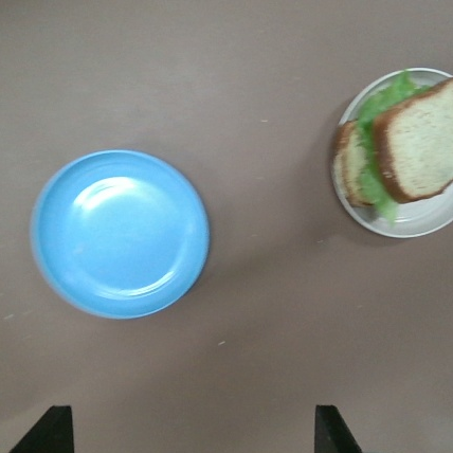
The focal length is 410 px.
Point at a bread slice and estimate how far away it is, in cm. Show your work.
Pixel: (423, 148)
Edge pixels: (413, 98), (433, 195)
Span in the image = √((433 − 413)² + (195 − 98)²) = 99 px
Physical span ≈ 10.4 cm
Distance = focal length × physical span / span in the image = 410 × 10.4 / 99 = 43.1 cm
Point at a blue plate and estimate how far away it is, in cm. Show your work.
Pixel: (120, 228)
Edge pixels: (31, 234), (209, 234)
Span in the image = 209 − 31 = 178 px
Physical span ≈ 20.3 cm
Distance = focal length × physical span / span in the image = 410 × 20.3 / 178 = 46.8 cm
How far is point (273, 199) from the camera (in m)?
0.51
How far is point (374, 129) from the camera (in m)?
0.43
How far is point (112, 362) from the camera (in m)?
0.54
